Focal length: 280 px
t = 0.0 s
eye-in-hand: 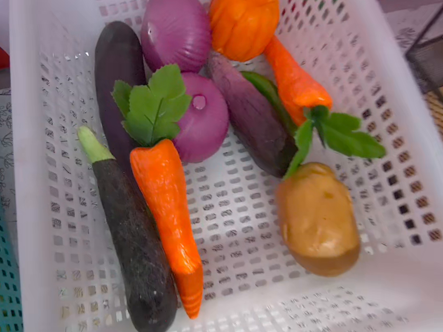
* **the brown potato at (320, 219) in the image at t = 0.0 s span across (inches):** 2.2
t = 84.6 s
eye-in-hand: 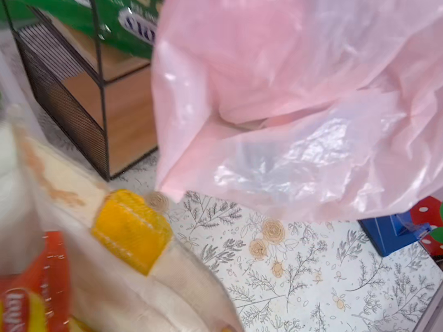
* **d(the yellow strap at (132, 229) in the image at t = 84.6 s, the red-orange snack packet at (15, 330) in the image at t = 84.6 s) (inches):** 3.1
